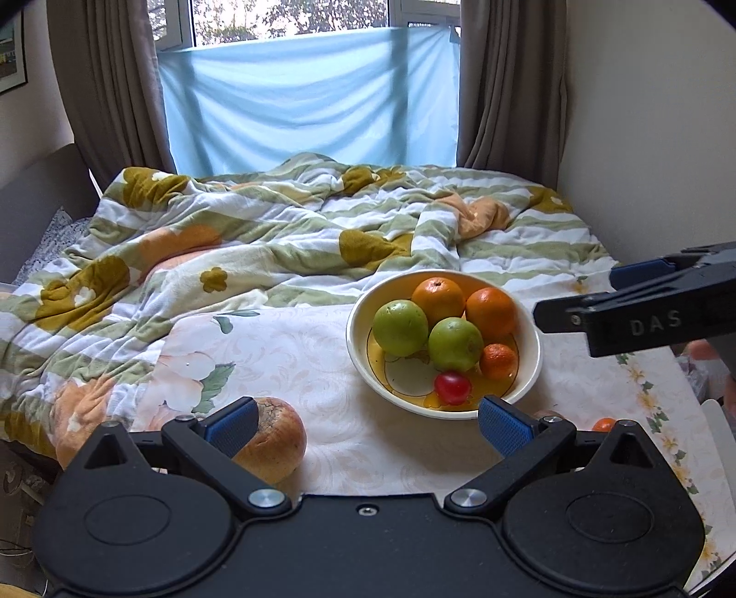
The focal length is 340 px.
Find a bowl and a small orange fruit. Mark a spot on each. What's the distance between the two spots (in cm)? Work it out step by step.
Bowl: at (402, 381), depth ≈ 32.5 cm
Small orange fruit: at (499, 360), depth ≈ 30.2 cm
Gap across the image ≈ 9.2 cm
Depth gap = 32.5 − 30.2 = 2.3 cm
Distance = √(gap across the image² + depth gap²) = √(9.2² + 2.3²) = 9.5 cm
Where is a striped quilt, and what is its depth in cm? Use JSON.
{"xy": [310, 231], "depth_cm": 82.5}
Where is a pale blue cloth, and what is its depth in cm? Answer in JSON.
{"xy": [371, 96], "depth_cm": 123.6}
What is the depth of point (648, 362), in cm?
32.2
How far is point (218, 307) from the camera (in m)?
0.689
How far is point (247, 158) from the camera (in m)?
1.369
